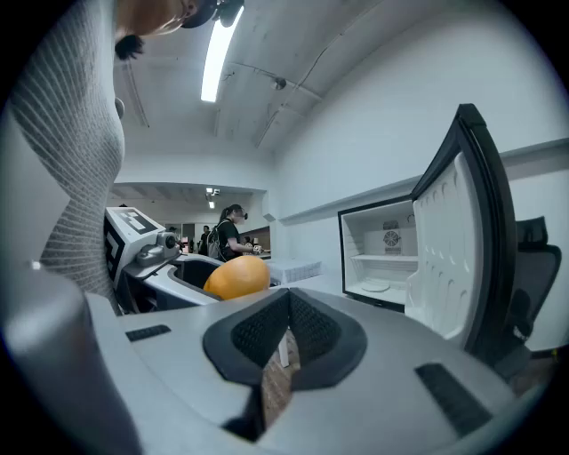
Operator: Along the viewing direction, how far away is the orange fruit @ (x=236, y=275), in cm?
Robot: 12.7 centimetres
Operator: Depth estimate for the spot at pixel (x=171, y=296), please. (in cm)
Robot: 9.3 centimetres
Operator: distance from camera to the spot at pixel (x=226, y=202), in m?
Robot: 5.050 metres
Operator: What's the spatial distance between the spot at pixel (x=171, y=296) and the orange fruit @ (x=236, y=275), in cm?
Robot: 6.6 centimetres
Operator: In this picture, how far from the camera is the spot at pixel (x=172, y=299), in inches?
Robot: 3.6 inches
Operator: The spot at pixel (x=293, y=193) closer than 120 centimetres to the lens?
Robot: nope
